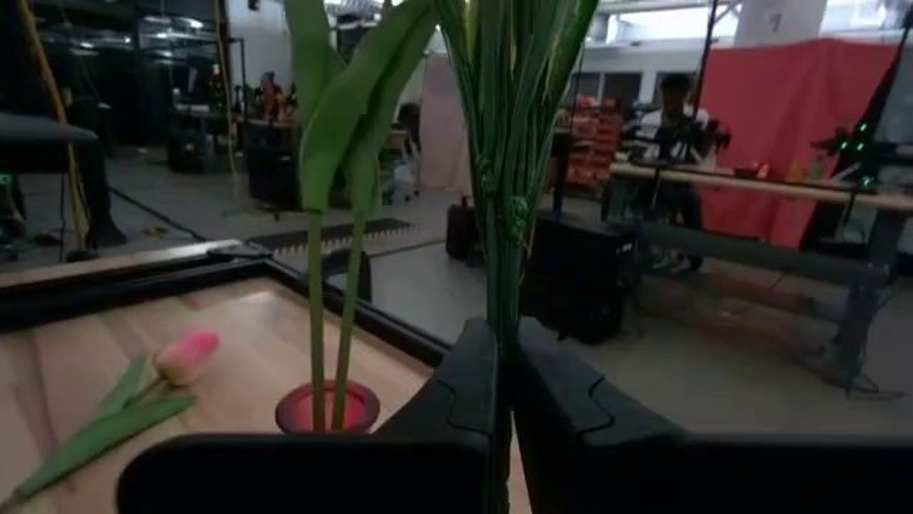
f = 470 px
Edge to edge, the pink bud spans 27 millimeters.
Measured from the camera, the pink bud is 342 millimeters away.
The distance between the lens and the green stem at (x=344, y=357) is 182 millimeters.
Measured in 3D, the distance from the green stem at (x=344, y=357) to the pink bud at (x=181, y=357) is 230 millimeters.
